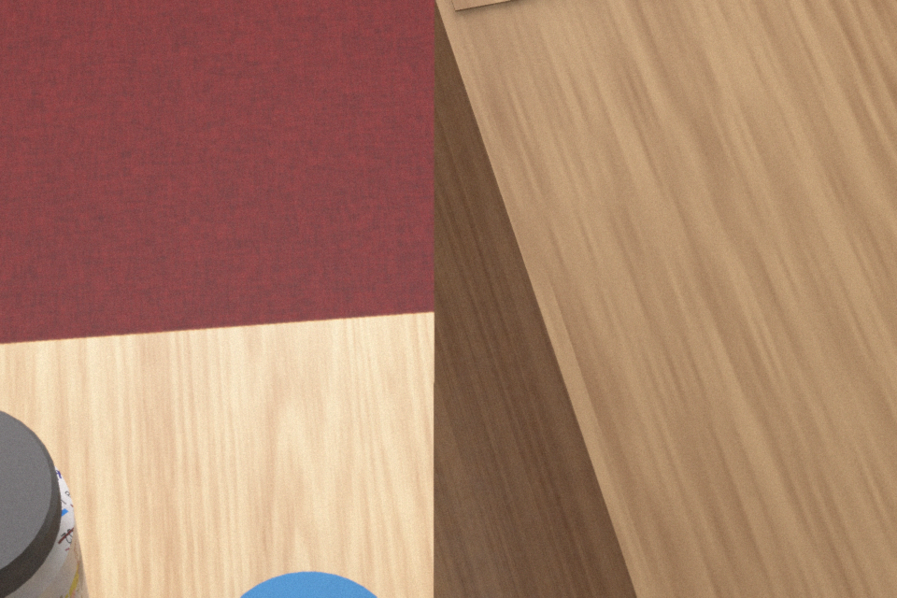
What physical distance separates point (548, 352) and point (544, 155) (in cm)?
5.0

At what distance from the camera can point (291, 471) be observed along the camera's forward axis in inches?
44.64

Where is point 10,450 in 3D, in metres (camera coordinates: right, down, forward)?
(-0.141, 0.049, 0.960)

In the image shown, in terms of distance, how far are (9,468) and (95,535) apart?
16.4 cm

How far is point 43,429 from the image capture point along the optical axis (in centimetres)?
114.5

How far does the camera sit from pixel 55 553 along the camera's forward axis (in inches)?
37.67

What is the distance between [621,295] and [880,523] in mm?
76

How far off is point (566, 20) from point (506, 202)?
0.182 ft

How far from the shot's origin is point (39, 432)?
114.4 cm

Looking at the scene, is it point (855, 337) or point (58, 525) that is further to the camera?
point (58, 525)

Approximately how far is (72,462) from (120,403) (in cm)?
3.2

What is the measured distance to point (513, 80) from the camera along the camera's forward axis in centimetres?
67.5

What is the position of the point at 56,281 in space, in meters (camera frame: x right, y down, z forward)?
(-0.280, -0.012, 2.133)

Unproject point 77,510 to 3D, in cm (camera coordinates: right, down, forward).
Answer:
(-14.0, 8.0, 112.3)

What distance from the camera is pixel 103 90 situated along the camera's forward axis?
224.0cm

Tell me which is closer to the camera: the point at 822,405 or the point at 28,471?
the point at 822,405

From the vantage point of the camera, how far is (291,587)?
3.547 ft

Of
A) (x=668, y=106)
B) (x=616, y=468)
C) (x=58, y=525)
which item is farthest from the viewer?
(x=58, y=525)

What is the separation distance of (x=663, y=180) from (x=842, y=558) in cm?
10.2

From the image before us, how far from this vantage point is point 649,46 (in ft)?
2.235

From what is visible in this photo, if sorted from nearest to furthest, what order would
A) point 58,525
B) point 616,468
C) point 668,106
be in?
point 616,468 < point 668,106 < point 58,525

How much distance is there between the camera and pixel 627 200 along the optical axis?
0.654 m

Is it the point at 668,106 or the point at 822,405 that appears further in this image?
the point at 668,106
